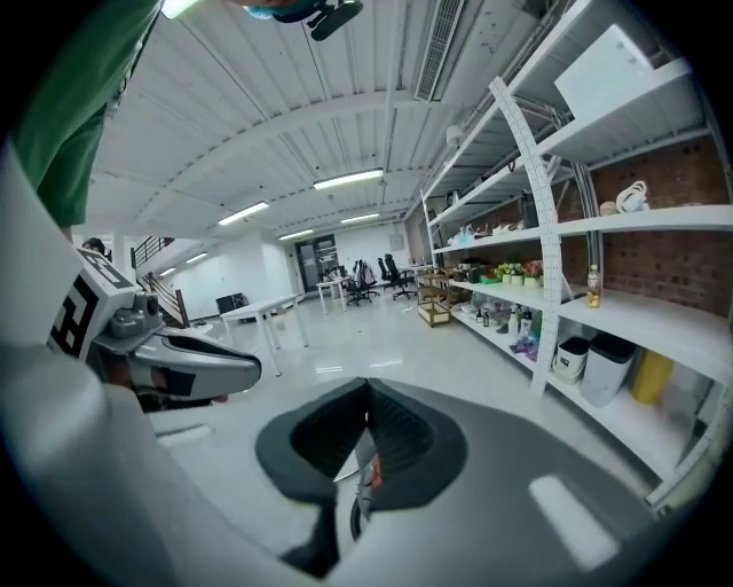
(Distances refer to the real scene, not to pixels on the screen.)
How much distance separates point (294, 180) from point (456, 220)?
2.931 m

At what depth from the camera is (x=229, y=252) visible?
462.6cm

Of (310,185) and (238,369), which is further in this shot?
(310,185)

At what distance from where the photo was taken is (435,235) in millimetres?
2580

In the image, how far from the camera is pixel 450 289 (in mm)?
2371

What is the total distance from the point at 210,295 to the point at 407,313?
655.2 cm

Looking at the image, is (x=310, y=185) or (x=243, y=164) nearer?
(x=243, y=164)

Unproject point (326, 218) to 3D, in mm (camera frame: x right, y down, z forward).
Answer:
(-1274, -2303, 4969)

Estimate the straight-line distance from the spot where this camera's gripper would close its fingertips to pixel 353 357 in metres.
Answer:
1.853

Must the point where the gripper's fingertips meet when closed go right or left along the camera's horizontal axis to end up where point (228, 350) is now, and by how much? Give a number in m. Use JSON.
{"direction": "left", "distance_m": 0.129}

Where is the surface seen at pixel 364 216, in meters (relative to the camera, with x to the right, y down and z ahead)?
(-0.110, -2.256, 4.778)

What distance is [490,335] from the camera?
1.349m

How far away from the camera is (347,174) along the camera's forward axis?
8.097ft

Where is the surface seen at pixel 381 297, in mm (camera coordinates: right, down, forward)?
(377, 115, 4818)

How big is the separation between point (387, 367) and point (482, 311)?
1116 millimetres

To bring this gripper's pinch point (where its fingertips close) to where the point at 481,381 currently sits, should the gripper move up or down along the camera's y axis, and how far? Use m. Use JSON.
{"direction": "down", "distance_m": 0.596}

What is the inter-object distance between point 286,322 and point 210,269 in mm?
3934

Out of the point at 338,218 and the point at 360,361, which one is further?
the point at 338,218

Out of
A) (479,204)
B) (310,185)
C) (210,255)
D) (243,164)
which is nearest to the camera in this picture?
(479,204)

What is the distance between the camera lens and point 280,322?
3437mm

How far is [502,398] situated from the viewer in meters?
0.846

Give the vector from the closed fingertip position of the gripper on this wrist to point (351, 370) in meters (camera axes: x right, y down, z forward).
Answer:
(-0.162, 0.695, 1.472)

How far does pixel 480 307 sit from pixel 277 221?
209.58 inches

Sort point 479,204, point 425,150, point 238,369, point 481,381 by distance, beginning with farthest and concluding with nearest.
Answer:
point 425,150
point 479,204
point 481,381
point 238,369

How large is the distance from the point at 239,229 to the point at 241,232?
262 millimetres

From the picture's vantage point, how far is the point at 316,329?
2.989 m

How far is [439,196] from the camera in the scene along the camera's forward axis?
7.490 feet
